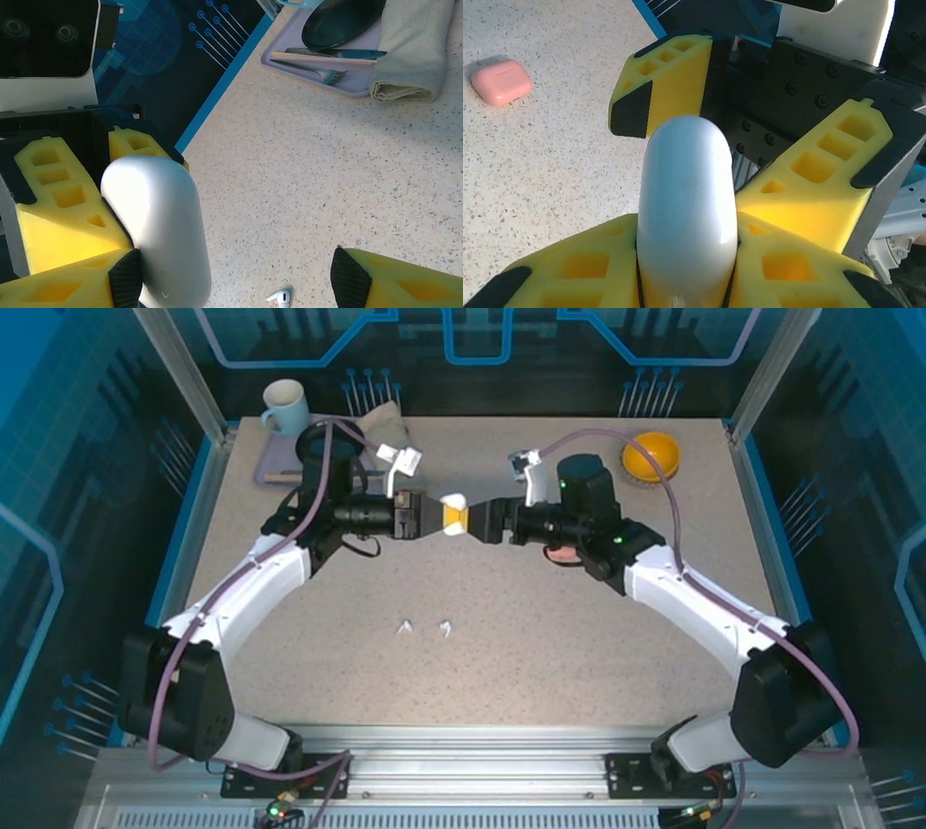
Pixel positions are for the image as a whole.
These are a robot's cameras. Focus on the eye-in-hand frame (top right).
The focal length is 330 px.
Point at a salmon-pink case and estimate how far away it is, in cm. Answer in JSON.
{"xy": [502, 81], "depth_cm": 34.6}
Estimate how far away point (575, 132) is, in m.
0.423
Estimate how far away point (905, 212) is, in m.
0.419
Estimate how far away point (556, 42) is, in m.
0.463
